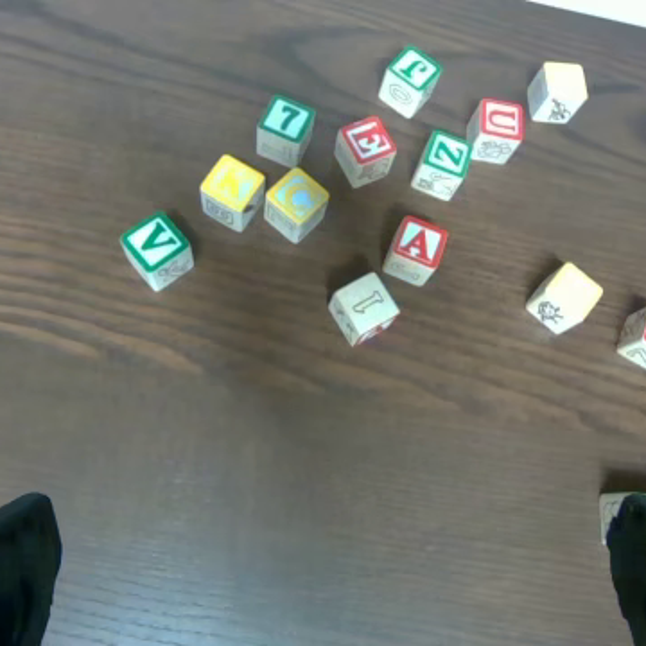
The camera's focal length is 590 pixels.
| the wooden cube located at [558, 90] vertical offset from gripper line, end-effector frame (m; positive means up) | 0.04 |
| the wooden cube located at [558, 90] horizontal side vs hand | right |
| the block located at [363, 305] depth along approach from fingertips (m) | 0.24 |
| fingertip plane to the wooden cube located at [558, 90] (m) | 0.38 |
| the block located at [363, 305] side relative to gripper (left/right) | right |
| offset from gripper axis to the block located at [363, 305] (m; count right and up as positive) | (0.02, -0.07) |
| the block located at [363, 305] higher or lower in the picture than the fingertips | higher |
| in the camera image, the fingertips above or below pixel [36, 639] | above |
